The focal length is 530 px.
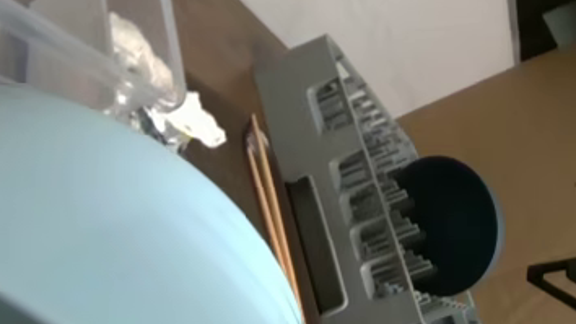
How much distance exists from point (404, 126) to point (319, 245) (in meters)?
0.753

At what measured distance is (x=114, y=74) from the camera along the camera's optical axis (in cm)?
19.7

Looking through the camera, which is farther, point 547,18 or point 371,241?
point 547,18

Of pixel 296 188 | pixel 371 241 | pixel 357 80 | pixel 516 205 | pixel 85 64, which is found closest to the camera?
pixel 85 64

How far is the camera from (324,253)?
55.1 cm

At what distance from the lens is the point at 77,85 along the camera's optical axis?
0.196 meters

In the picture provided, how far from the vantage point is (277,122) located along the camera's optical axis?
618mm

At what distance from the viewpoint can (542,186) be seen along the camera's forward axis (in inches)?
42.65

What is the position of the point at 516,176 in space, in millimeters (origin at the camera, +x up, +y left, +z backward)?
(-31, -486, -1109)

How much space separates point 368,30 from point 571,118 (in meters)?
0.523

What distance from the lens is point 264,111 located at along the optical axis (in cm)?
63.0

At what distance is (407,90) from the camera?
3.691 feet

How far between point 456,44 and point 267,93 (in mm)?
528

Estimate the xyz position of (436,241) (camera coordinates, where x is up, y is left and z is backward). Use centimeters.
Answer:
(-11.5, -21.5, -75.5)

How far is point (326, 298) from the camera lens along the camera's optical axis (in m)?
0.536

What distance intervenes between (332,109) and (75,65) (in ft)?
1.417

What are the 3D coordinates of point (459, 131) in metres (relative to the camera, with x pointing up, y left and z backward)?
(0.070, -0.388, -1.185)

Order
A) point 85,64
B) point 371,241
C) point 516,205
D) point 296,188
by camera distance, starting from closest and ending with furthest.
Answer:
point 85,64
point 371,241
point 296,188
point 516,205

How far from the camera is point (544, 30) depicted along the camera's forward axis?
1063mm

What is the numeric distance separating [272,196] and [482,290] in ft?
2.412

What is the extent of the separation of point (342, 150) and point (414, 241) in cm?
26.7

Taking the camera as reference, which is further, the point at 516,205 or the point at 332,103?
the point at 516,205

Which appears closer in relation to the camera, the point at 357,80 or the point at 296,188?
the point at 296,188
